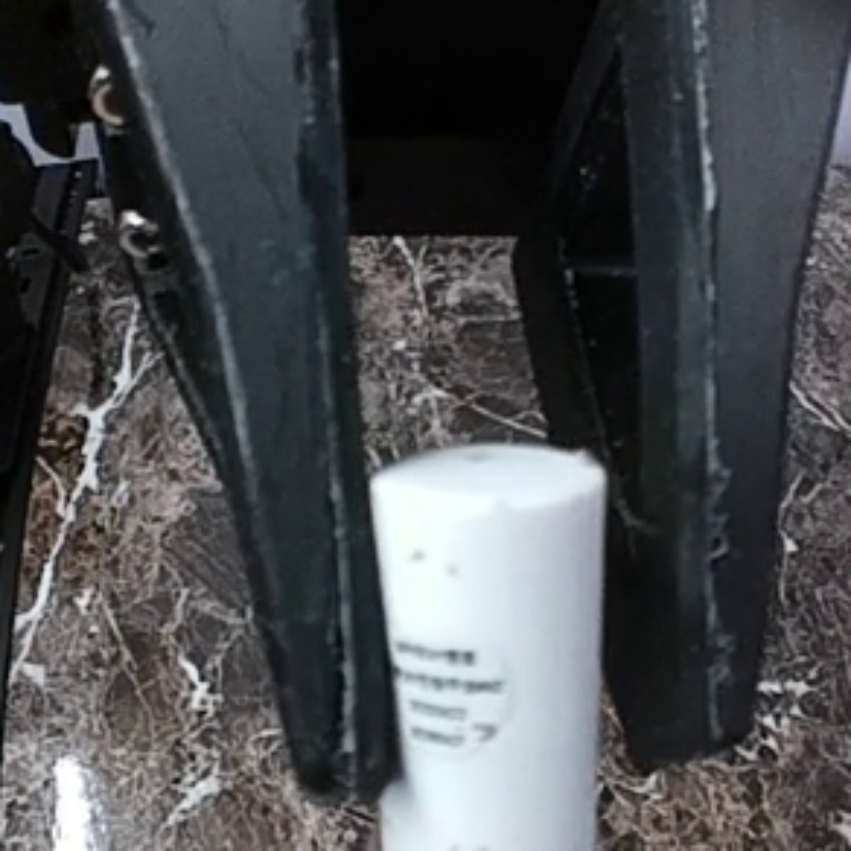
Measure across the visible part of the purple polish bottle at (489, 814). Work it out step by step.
Real size ~ 1.5 cm
Edge pixels: (380, 814), (595, 814)
Size in pixels = 595 - 380 = 215 px
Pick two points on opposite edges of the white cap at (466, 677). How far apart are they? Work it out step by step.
Real size ~ 1.3 cm
Edge pixels: (394, 677), (598, 677)
Size in pixels = 598 - 394 = 204 px
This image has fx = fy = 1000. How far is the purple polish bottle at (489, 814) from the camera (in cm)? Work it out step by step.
Depth = focal length * real size / size in pixels = 1000 * 1.5 / 215 = 7.0 cm
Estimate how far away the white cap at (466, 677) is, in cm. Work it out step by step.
Depth = focal length * real size / size in pixels = 1000 * 1.3 / 204 = 6.4 cm
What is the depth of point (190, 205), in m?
0.06
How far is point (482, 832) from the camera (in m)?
0.06
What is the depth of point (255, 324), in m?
0.06
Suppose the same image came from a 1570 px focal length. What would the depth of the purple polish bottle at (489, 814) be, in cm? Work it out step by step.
Depth = focal length * real size / size in pixels = 1570 * 1.5 / 215 = 11.0 cm
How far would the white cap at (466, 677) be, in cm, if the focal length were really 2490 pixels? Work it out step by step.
Depth = focal length * real size / size in pixels = 2490 * 1.3 / 204 = 15.9 cm
